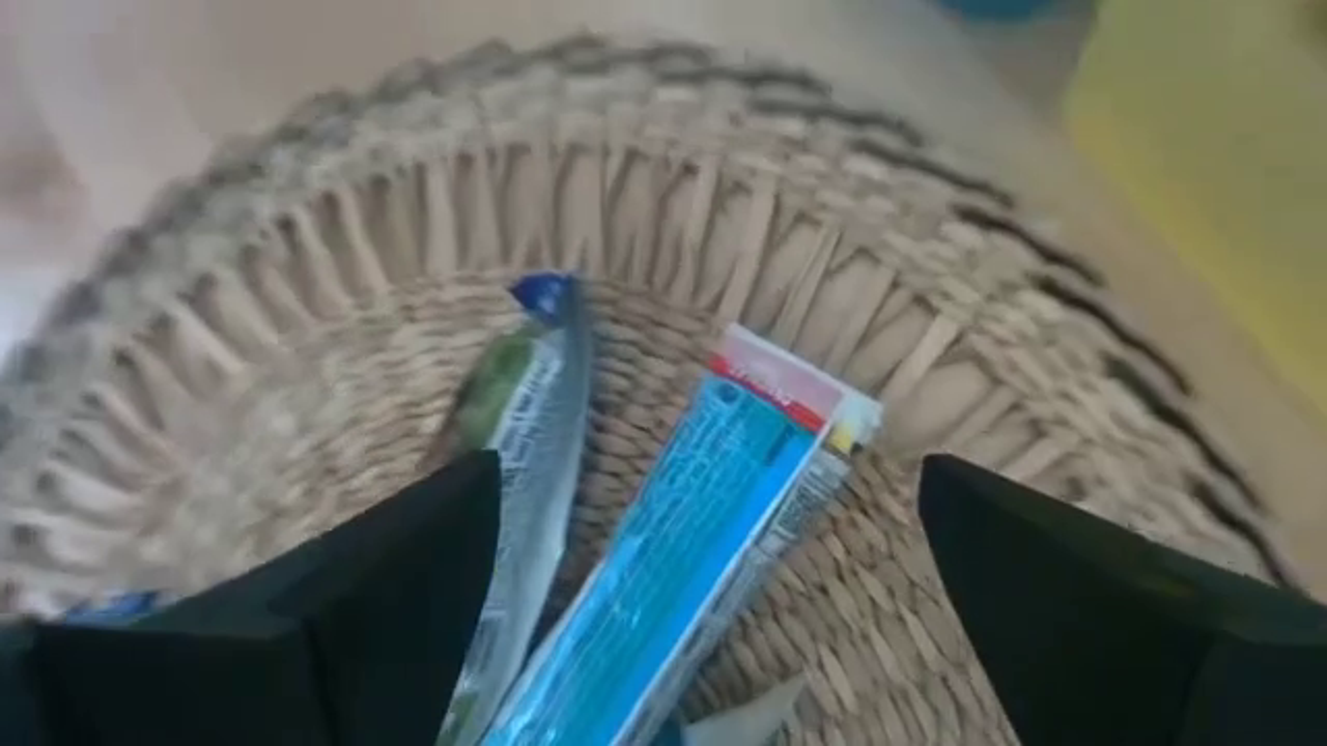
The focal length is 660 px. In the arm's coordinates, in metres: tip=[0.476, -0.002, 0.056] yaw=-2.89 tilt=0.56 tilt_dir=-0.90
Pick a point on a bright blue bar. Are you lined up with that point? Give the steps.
Bright blue bar: pixel (706, 550)
Spot straight below the gripper: (756, 480)
Offset right in the image ≈ -0.011 m
Offset up in the image ≈ -0.015 m
Image right, in the arm's axes = (cos(yaw), sin(yaw)) = (cos(-2.89), sin(-2.89)) = (-0.969, -0.249)
Image up, in the arm's axes = (-sin(yaw), cos(yaw)) = (0.249, -0.969)
Move = offset right × image right + offset up × image up = -0.011 × (-0.969, -0.249) + (-0.015) × (0.249, -0.969) = (0.007, 0.017) m
Target = tip + move = (0.476, -0.002) + (0.007, 0.017) = (0.483, 0.015) m
Length of the move = √(0.007² + 0.017²) = 0.018 m
Lined up (within 0.02 m)? 0.018 < 0.02, so yes
